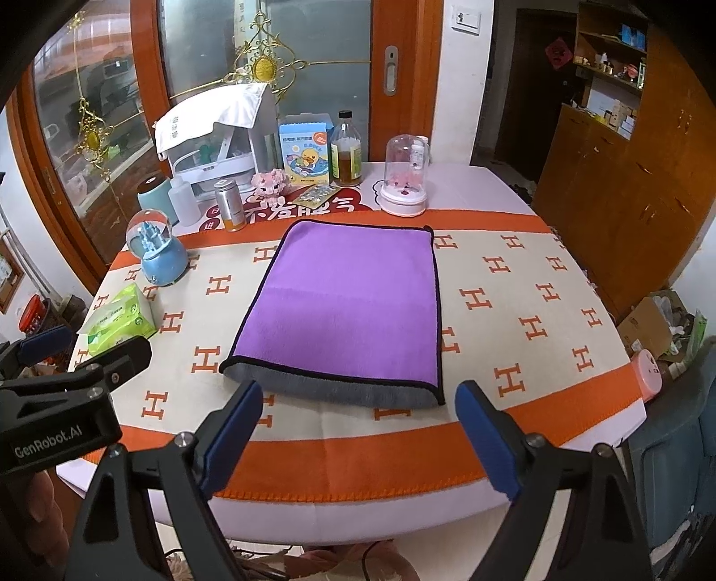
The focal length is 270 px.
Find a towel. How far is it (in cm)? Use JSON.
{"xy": [341, 321], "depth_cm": 39.4}
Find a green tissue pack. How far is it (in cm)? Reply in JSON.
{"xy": [125, 317], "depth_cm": 32.7}
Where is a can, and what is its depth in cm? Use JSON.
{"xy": [229, 202], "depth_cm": 48.8}
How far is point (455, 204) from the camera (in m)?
0.61
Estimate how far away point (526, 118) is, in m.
1.96
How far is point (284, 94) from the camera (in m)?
0.58
